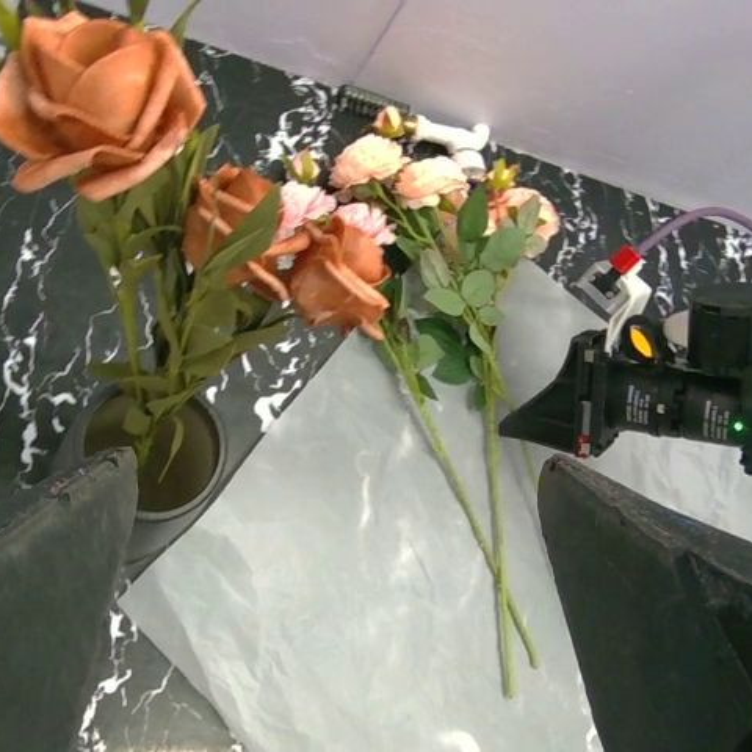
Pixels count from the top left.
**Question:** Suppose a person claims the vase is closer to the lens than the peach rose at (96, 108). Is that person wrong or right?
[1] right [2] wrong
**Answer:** 2

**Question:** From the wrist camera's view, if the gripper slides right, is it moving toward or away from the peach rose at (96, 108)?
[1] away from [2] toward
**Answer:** 1

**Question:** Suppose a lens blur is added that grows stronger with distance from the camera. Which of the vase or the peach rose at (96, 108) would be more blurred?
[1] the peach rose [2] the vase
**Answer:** 2

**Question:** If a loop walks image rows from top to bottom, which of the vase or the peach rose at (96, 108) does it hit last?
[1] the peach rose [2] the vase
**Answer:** 2

